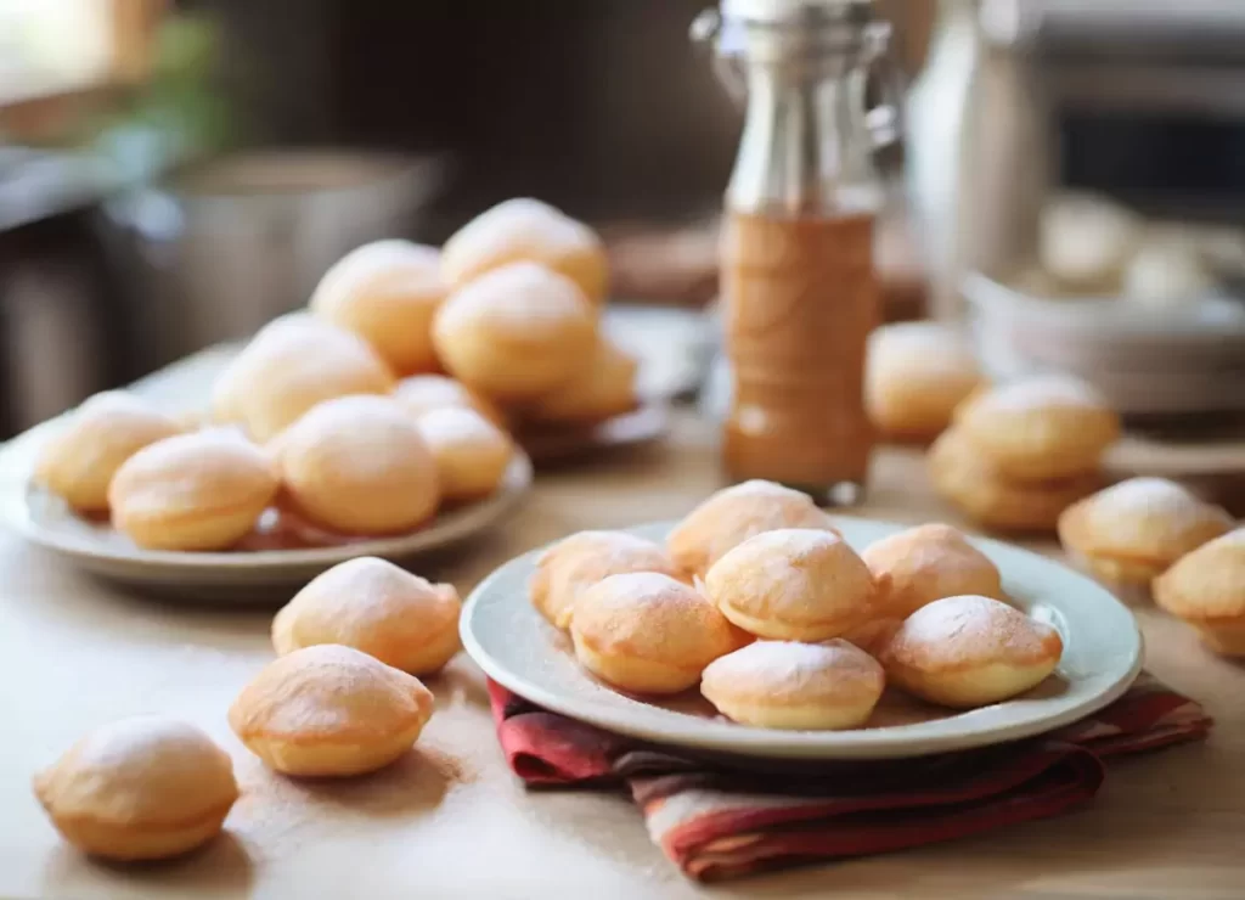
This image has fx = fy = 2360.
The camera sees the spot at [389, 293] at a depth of 1.091 m.
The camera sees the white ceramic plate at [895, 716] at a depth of 0.754 m.
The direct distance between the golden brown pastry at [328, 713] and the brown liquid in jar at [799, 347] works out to 0.349 m.
